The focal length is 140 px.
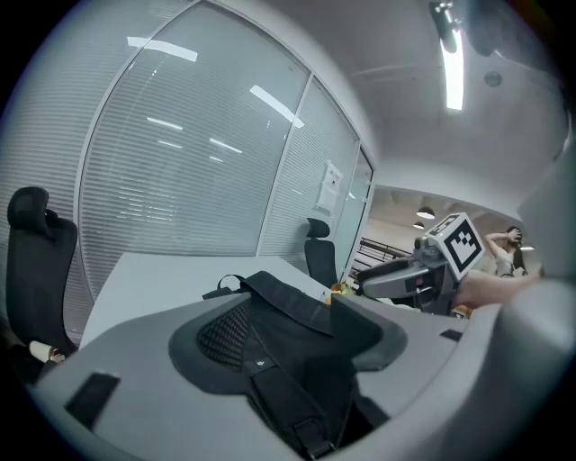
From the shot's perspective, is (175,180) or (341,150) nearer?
(175,180)

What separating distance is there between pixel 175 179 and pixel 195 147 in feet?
0.63

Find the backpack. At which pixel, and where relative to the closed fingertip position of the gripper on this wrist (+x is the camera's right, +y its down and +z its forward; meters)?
(288, 324), offset (-0.011, 0.176, 0.181)

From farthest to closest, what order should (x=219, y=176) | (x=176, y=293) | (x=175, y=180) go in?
(x=219, y=176) > (x=175, y=180) > (x=176, y=293)

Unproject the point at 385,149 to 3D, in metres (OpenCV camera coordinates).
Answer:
(2.029, -1.720, 2.266)

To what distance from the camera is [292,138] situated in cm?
90.5

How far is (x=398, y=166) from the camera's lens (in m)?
2.12

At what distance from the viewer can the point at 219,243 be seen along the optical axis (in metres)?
0.77

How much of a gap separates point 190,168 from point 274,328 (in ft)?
2.50

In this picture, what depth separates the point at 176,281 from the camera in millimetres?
435

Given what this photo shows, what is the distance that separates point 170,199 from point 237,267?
50.1 cm

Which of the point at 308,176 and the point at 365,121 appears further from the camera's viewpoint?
the point at 365,121

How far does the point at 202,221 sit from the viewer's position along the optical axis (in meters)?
0.68

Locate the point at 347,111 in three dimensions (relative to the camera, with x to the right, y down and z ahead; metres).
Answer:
(0.694, -1.423, 1.238)

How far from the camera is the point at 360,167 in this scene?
184.5cm

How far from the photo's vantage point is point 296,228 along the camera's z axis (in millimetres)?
1209

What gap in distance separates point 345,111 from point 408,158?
1895 millimetres

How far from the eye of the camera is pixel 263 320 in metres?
0.30
